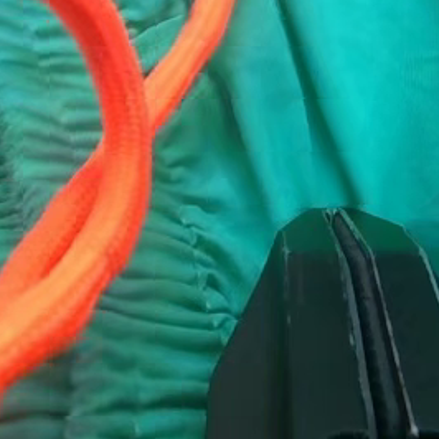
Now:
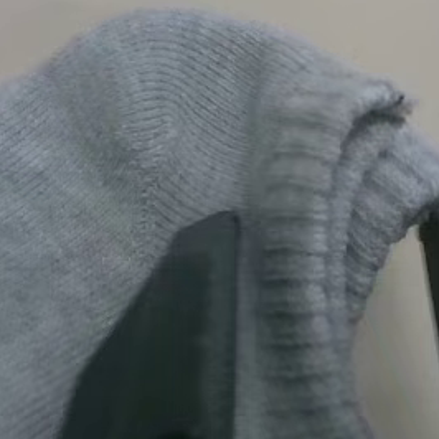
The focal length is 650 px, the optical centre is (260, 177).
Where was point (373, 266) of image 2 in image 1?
out of view
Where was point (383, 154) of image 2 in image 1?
out of view
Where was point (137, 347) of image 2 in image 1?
on the gripper
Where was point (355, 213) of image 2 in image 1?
out of view
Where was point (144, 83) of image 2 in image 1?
out of view
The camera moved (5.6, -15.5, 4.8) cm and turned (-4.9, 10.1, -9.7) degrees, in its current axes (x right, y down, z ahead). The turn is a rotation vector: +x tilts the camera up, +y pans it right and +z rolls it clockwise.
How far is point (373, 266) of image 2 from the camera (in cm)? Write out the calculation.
Match in image 1: out of view, so can't triangulate
Depth ≈ 9.0 cm
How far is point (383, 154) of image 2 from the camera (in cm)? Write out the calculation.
Match in image 1: out of view, so can't triangulate
Depth ≈ 9.4 cm
